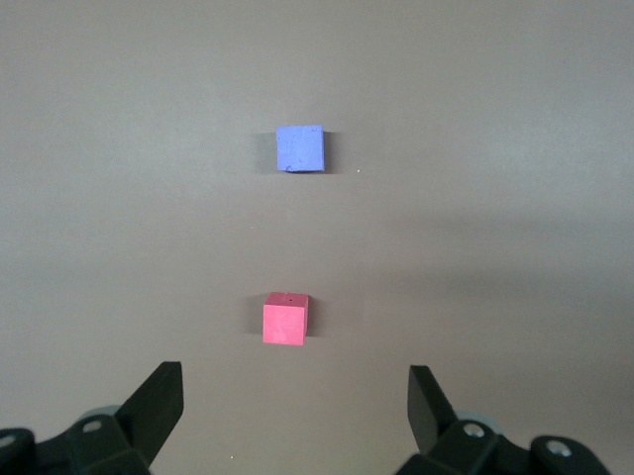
To grasp the pinkish-red cube near [284, 326], the gripper must open about 6.2 cm.
The purple-blue cube near [300, 142] is approximately 6.1 cm in width.
